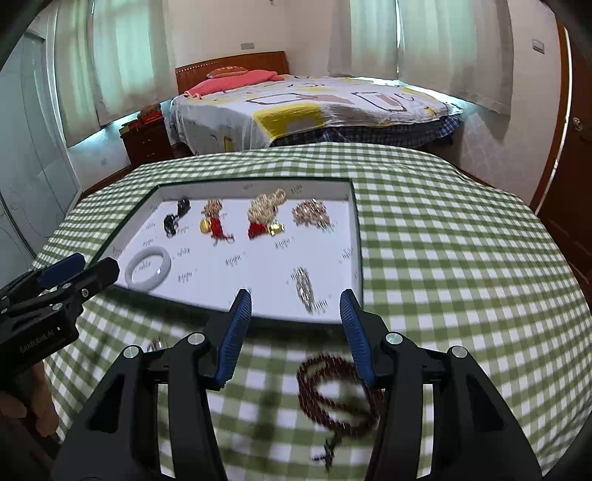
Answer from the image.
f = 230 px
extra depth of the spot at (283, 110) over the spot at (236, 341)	483 mm
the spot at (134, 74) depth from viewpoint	1377 mm
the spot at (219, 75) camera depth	1706 mm
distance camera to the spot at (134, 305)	203 mm
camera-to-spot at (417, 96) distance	1053 mm
